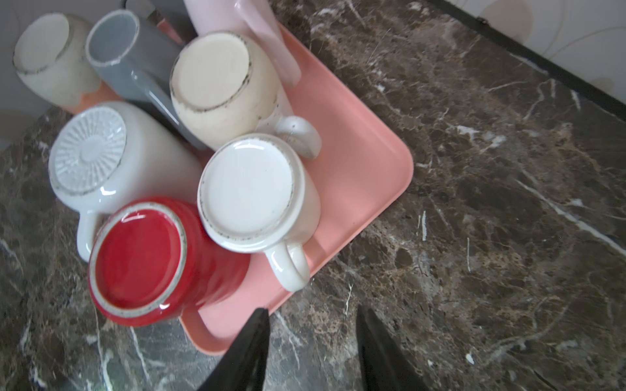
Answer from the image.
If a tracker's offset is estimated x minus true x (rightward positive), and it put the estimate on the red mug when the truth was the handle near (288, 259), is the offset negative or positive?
Negative

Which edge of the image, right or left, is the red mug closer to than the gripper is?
Left

